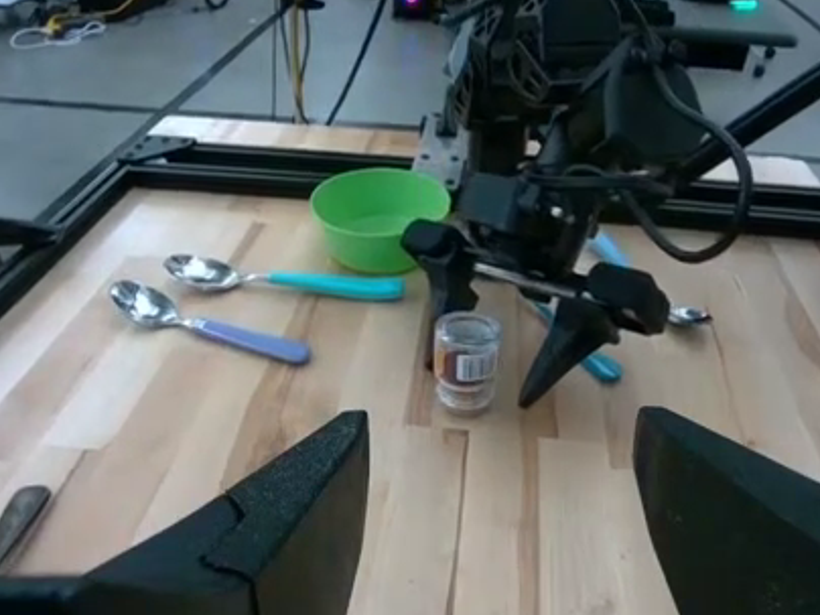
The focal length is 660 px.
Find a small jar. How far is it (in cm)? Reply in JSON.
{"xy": [467, 333], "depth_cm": 40.8}
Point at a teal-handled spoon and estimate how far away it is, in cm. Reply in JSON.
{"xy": [201, 272], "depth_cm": 52.7}
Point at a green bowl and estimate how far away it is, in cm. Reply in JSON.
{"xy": [368, 201], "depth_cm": 59.8}
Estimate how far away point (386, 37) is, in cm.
399.8
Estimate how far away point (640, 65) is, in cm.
37.2
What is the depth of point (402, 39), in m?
3.98
